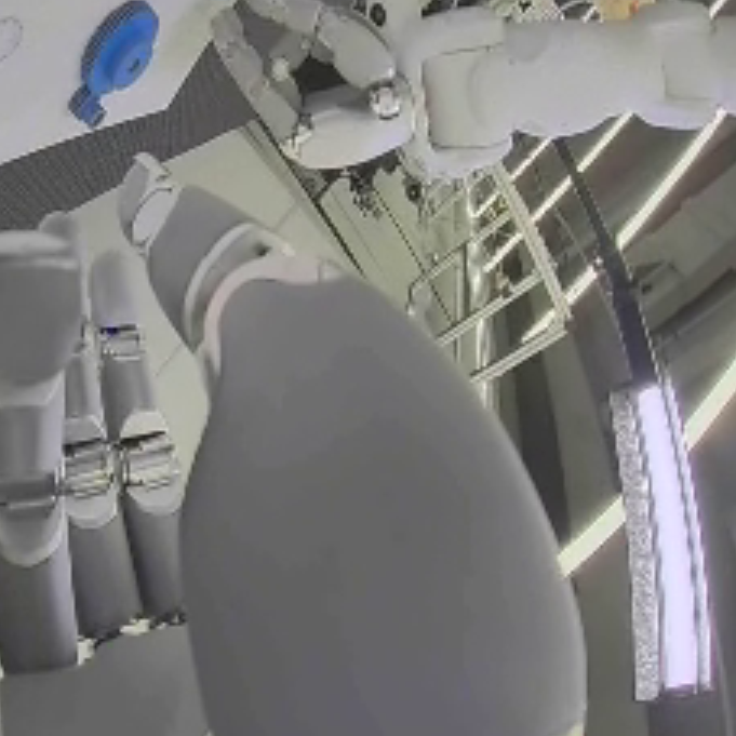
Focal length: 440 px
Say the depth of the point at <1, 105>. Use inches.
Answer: 6.7 inches.
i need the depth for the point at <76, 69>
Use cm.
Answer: 21.1 centimeters.
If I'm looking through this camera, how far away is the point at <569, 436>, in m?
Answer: 2.476 meters.
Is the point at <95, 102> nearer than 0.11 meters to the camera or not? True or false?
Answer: False.
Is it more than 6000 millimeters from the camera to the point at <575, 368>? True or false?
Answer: False.
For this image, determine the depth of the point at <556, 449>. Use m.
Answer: 2.468 meters.
